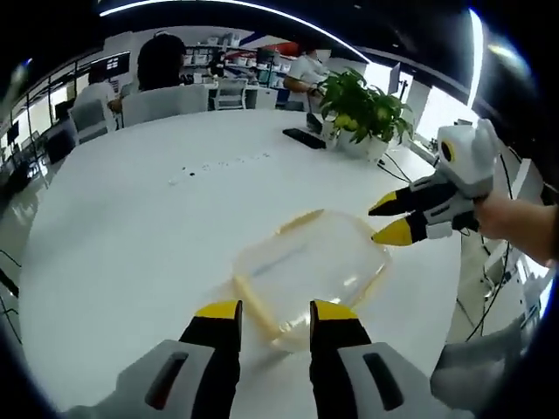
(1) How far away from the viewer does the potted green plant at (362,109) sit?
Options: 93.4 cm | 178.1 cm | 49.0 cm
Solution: 49.0 cm
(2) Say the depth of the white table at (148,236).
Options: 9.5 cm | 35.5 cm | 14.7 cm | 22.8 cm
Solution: 22.8 cm
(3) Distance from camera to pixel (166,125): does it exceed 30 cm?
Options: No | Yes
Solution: Yes
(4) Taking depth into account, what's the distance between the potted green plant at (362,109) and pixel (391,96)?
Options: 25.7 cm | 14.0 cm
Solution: 14.0 cm
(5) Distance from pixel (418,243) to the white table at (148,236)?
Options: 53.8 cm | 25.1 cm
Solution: 53.8 cm
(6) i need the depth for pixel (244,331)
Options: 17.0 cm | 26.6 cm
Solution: 17.0 cm
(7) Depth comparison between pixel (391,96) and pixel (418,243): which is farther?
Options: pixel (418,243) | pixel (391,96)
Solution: pixel (391,96)
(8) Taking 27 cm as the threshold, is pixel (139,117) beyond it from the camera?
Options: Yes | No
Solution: Yes
